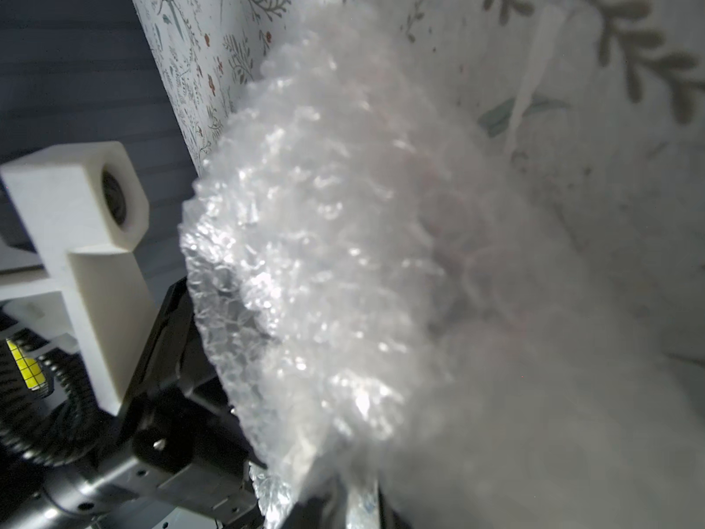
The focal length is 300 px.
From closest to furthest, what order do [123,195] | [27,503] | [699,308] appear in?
[699,308] < [123,195] < [27,503]

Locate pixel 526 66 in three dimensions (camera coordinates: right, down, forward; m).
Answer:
(0.043, -0.045, 0.069)

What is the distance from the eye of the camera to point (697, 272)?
0.06 meters

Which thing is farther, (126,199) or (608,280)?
(126,199)

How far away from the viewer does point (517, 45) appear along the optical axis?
0.228 ft

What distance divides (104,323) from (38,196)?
4.4 centimetres

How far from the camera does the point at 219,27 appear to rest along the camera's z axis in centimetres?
22.2

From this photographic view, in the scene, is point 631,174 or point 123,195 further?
point 123,195

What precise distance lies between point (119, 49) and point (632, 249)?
74.8 cm

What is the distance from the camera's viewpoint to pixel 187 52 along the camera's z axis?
1.025ft

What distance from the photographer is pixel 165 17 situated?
0.34 metres

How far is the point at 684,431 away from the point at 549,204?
0.194ft

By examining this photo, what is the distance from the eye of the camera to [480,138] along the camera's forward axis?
81 mm

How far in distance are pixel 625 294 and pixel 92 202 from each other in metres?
0.15

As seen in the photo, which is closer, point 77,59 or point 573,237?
point 573,237

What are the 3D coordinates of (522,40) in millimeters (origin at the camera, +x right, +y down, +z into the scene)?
(41, -50, 68)

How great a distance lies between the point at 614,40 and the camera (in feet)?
0.18

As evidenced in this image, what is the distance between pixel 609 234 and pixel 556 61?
39mm

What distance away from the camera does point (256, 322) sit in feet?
0.29

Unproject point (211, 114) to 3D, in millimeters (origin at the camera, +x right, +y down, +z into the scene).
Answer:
(-151, -151, 326)

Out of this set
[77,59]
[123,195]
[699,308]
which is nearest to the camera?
[699,308]

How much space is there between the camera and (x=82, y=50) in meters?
0.51

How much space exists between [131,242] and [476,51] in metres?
0.12
